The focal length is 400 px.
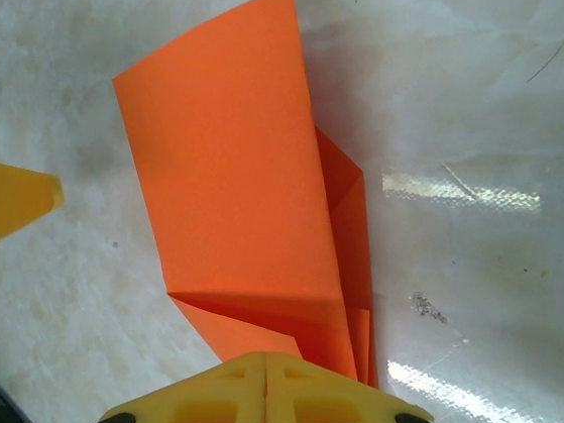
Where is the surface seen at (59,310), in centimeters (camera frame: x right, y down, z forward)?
(-16.0, 7.1, 27.5)

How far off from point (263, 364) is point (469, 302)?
0.07 m

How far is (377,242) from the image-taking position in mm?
137

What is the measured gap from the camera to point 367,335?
135mm

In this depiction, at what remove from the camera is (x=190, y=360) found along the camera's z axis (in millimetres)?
195

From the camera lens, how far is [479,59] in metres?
0.12

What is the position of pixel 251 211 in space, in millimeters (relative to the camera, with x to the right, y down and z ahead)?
(-10, 0, 134)

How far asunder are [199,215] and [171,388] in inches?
3.35

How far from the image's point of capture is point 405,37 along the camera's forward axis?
13.0cm

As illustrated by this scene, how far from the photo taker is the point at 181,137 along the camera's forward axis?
0.478ft

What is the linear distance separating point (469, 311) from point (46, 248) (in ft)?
0.92

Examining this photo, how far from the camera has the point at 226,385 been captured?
0.07 meters

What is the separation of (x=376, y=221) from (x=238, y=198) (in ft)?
0.16

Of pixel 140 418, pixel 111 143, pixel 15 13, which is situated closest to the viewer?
pixel 140 418

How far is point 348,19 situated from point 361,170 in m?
0.05

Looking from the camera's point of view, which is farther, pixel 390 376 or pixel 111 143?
pixel 111 143

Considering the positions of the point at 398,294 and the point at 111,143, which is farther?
the point at 111,143

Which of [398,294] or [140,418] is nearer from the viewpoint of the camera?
[140,418]

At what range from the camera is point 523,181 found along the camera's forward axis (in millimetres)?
113

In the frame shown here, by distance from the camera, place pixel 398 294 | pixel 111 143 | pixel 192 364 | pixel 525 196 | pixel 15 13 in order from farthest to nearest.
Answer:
pixel 15 13, pixel 111 143, pixel 192 364, pixel 398 294, pixel 525 196

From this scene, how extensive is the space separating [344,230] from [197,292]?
0.07 m

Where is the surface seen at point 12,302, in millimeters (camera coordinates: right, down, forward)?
(-230, 78, 325)

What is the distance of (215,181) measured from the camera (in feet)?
0.46
